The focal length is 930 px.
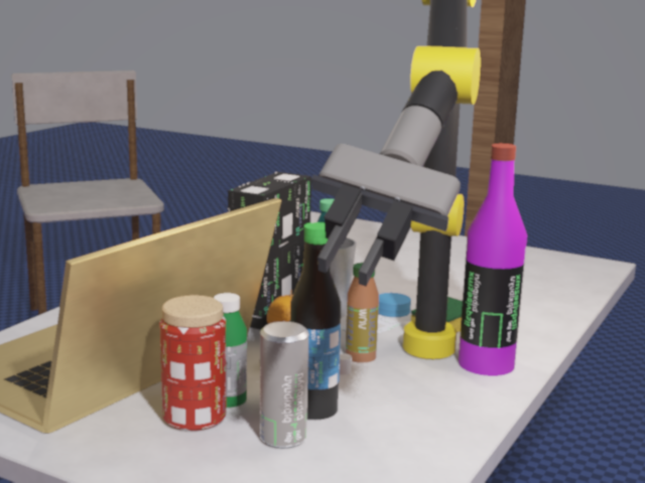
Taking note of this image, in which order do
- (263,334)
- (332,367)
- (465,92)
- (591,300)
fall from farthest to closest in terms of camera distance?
(591,300) → (332,367) → (263,334) → (465,92)

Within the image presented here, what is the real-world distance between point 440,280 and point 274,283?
0.258 meters

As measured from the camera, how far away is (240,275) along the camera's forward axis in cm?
123.1

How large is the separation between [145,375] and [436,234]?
0.422 meters

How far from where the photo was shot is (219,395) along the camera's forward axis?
106.8 cm

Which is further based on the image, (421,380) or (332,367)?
(421,380)

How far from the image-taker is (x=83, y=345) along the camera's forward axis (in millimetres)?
1028

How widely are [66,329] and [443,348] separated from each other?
0.528 m

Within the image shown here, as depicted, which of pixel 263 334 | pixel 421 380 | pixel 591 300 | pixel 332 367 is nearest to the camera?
pixel 263 334

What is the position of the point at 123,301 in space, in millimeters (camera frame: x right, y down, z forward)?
(-226, 68, 1051)

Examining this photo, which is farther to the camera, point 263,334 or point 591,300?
point 591,300

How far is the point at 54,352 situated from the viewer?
1.002m

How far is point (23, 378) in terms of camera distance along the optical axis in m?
1.158

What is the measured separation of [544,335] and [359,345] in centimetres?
30.1

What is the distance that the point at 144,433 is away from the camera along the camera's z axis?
1.060 meters

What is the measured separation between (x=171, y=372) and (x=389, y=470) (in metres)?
0.265

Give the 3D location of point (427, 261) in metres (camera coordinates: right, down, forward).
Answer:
(0.141, 0.026, 1.257)

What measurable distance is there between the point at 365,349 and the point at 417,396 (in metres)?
0.119

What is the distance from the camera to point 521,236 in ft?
3.920

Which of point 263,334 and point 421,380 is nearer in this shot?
point 263,334

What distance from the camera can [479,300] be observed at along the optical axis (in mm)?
1214

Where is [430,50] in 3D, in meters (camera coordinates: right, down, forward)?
(0.109, -0.192, 0.939)

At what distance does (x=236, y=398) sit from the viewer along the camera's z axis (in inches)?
44.38
